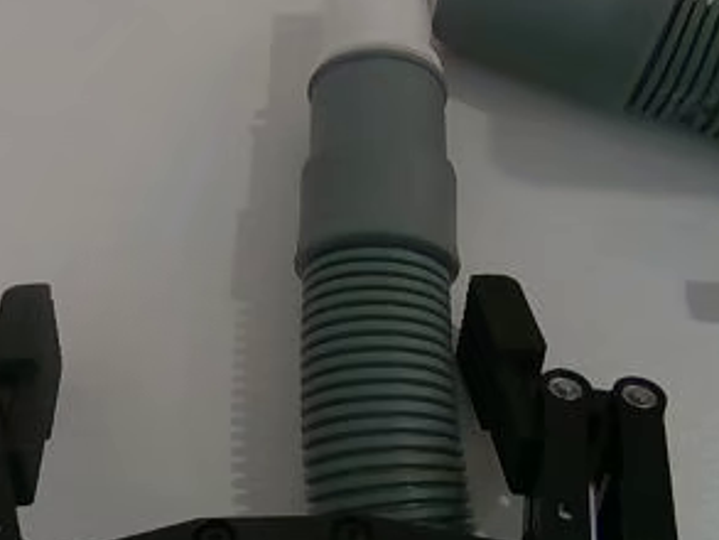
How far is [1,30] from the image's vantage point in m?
0.16

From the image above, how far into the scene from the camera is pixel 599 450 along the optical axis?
128 millimetres

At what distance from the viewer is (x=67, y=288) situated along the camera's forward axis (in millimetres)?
145

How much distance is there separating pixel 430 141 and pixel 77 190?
0.189 ft

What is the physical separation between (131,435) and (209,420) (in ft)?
0.04

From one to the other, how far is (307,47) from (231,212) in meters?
0.04

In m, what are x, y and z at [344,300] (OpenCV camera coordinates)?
(-0.002, 0.004, 0.125)

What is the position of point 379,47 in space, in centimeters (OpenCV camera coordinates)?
(0.3, -3.3, 14.3)

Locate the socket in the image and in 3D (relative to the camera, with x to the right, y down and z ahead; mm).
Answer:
[563, 8], at (31, -41, 154)

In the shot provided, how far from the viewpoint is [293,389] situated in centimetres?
14.4

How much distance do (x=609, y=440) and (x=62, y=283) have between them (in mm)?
81

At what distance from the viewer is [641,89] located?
15.8cm

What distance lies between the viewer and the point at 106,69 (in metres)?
0.16

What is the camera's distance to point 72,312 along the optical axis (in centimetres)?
14.3

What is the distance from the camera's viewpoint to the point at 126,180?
15.5cm
